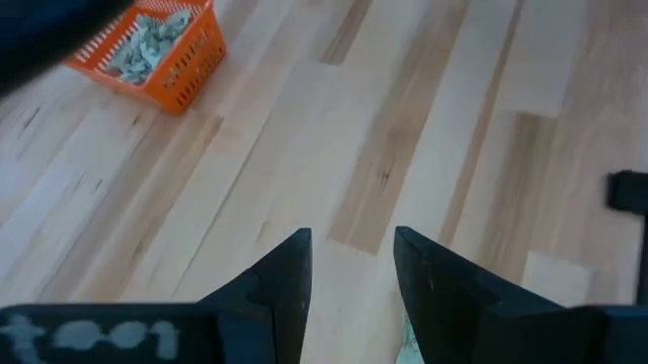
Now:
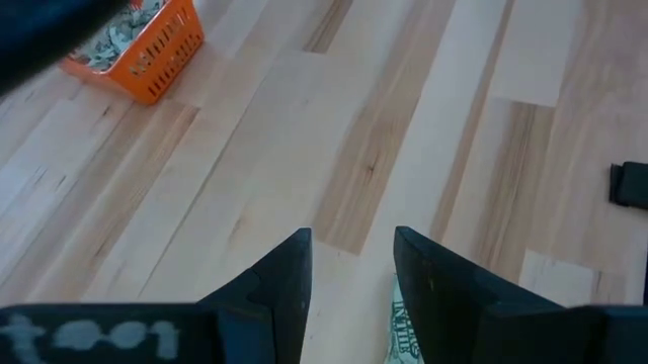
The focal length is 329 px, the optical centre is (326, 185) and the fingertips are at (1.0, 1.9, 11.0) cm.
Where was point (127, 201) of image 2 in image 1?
[160, 205]
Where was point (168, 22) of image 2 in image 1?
[195, 38]
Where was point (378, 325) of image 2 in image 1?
[393, 324]
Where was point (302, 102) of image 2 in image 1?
[320, 112]
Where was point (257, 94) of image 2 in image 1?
[278, 104]
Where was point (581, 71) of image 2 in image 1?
[583, 83]
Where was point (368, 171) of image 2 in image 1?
[383, 177]
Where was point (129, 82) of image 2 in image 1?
[158, 94]
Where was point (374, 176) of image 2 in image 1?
[388, 182]
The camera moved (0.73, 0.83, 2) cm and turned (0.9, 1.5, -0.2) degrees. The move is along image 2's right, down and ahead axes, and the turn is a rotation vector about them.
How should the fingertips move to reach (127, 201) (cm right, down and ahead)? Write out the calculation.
Match in image 1: (160, 205)
Lens distortion: small
With the camera's turn undone = (160, 205) rotated by (-0.9, -1.5, 0.2) degrees = (149, 210)
Disparity in x = 149 − 127 = 22 px
Pixels from centre = 149 − 326 = -177 px
Depth = (focal length × move right − pixels from centre × move ahead) ÷ disparity = (329 × 0.73 − (-177) × 2) ÷ 22 = (240.17 − (-354)) ÷ 22 = 594.17 ÷ 22 = 27.0 cm
Right of the camera ≈ -16.5 cm
Down from the camera ≈ 1.4 cm
Offset = (right, down, depth) − fingertips = (-16.5, 1.4, 27.0) − (1.0, 1.9, 11.0) = (-17.5, -0.5, 16.0) cm
Between the fingers? no
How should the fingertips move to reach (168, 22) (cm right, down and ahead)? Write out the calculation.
Match in image 1: (195, 38)
Lens distortion: small
With the camera's turn undone = (195, 38) rotated by (-0.9, -1.5, 0.2) degrees = (186, 42)
Disparity in y = 42 − 22 = 20 px
Pixels from centre = 42 − 185 = -143 px
Depth = (focal length × move down − pixels from centre × move ahead) ÷ disparity = (329 × 0.83 − (-143) × 2) ÷ 20 = (273.07 − (-286)) ÷ 20 = 559.07 ÷ 20 = 28.0 cm
Right of the camera ≈ -13.6 cm
Down from the camera ≈ -14.1 cm
Offset = (right, down, depth) − fingertips = (-13.6, -14.1, 28.0) − (1.0, 1.9, 11.0) = (-14.6, -16.0, 17.0) cm
Between the fingers? no
